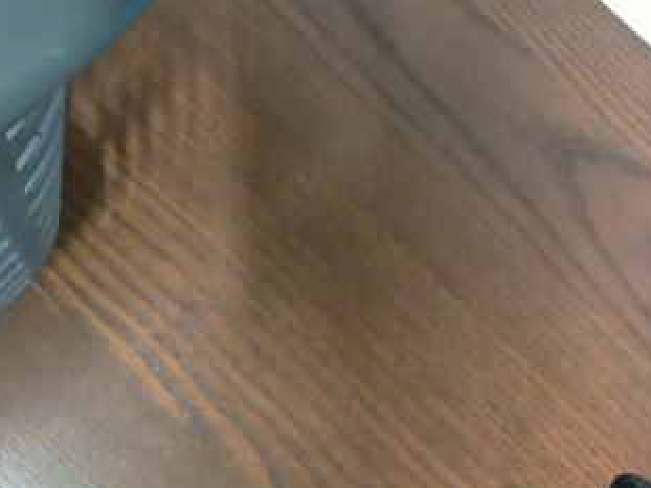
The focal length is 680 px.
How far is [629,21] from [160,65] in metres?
0.285

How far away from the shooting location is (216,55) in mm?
363

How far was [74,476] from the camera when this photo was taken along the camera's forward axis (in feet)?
0.985

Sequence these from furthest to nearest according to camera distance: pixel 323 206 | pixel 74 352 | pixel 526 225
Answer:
pixel 526 225, pixel 323 206, pixel 74 352

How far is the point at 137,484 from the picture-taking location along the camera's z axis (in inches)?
12.07

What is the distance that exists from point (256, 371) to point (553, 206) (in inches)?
7.62

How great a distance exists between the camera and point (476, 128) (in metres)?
0.395

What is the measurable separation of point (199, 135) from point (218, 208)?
1.58 inches

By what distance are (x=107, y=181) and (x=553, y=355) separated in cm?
25.3

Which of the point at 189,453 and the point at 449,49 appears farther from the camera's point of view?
the point at 449,49

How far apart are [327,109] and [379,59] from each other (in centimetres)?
4.5

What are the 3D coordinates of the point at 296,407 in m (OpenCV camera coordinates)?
(-0.015, 0.081, 0.334)

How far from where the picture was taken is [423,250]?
0.371m

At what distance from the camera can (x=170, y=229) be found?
0.337m

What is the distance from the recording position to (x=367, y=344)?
35.1 centimetres

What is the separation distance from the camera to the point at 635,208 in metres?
0.411

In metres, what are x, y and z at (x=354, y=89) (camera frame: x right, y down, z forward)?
(0.015, -0.085, 0.381)

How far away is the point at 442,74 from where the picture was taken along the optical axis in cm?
39.7

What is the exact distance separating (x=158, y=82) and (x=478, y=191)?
0.183 meters

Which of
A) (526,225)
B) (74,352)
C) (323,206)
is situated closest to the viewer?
(74,352)

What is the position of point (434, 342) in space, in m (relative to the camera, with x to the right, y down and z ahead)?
(0.056, 0.052, 0.361)

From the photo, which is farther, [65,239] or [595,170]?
[595,170]
